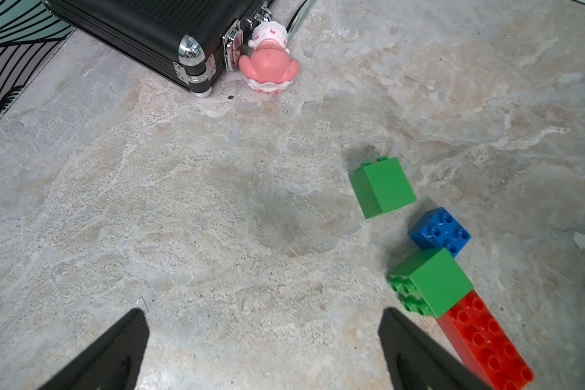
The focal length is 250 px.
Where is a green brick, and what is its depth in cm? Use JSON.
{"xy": [429, 281], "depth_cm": 18.3}
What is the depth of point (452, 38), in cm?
29.5
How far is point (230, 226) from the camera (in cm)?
21.6
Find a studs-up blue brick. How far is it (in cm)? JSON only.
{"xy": [436, 232], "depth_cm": 20.5}
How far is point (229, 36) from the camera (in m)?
0.22
